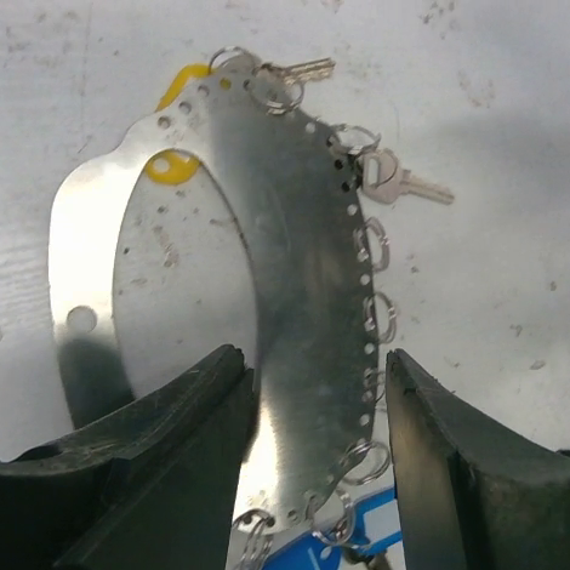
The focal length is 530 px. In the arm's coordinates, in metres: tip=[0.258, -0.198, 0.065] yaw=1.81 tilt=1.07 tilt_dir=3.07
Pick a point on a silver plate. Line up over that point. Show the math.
Silver plate: at (283, 178)
Where the gripper would land: (244, 355)
Error right in the picture ≈ 0.013 m
Error up in the picture ≈ 0.070 m
Picture right, in the arm's axes = (cos(yaw), sin(yaw)) = (cos(1.81), sin(1.81)) = (-0.237, 0.972)
Picture up, in the arm's axes = (-sin(yaw), cos(yaw)) = (-0.972, -0.237)
Move = error right × picture right + error up × picture up = 0.013 × (-0.237, 0.972) + 0.070 × (-0.972, -0.237) = (-0.071, -0.004) m
Target = tip + move = (0.258, -0.198) + (-0.071, -0.004) = (0.187, -0.202) m
Distance to move = √((-0.071)² + (-0.004)²) = 0.071 m
Lined up already (within 0.02 m)? 0.071 ≥ 0.02, so no
